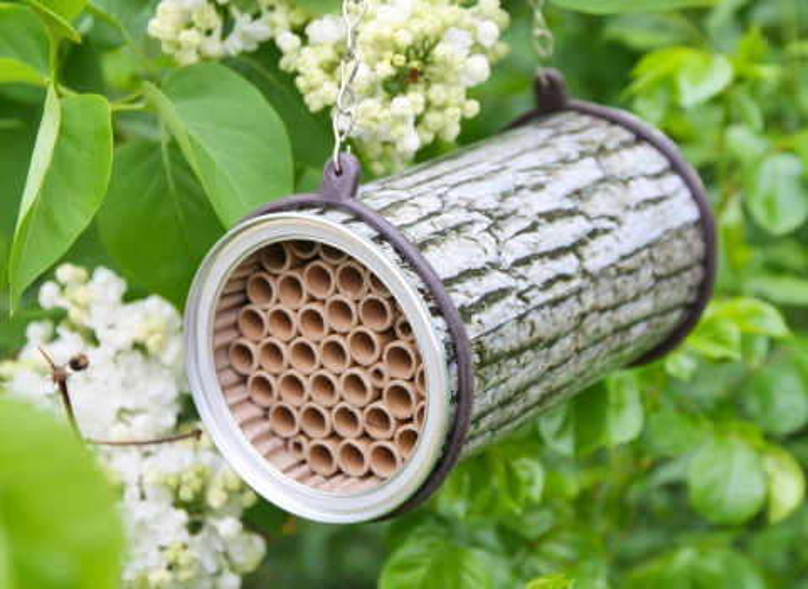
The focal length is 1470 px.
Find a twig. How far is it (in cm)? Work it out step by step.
Location: (68, 406)
Opposite edges: (37, 349), (197, 440)
Apparent size = √((197 − 37)² + (440 − 349)²) = 184 px
Physical size ≈ 6.0 cm
Depth = focal length × physical size / apparent size = 1470 × 6.0 / 184 = 47.9 cm
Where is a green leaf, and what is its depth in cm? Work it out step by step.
Location: (61, 184)
Opposite edges: (12, 310), (91, 96)
Apparent size = √((91 − 12)² + (310 − 96)²) = 228 px
Physical size ≈ 7.3 cm
Depth = focal length × physical size / apparent size = 1470 × 7.3 / 228 = 47.1 cm
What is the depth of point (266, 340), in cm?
50.3
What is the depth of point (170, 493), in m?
0.56
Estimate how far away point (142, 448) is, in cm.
56.8
